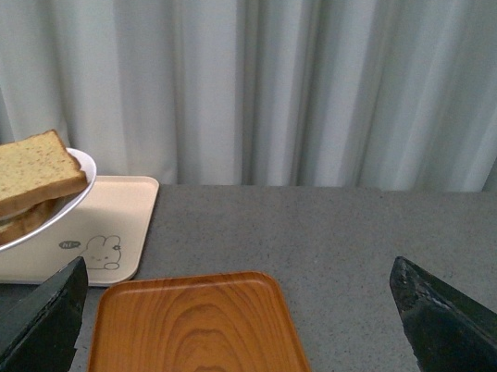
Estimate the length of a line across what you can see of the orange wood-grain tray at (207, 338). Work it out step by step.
Real size ≈ 22.0 cm
Edge pixels: (93, 336), (297, 336)
Apparent size = 297 - 93 = 204 px
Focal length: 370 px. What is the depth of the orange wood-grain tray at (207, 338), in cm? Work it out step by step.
Depth = focal length × real size / apparent size = 370 × 22.0 / 204 = 39.9 cm
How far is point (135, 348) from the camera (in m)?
0.389
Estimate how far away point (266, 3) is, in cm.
56.7
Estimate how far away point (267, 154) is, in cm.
67.5
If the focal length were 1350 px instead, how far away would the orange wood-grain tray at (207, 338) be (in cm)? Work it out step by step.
Depth = focal length × real size / apparent size = 1350 × 22.0 / 204 = 145.6 cm
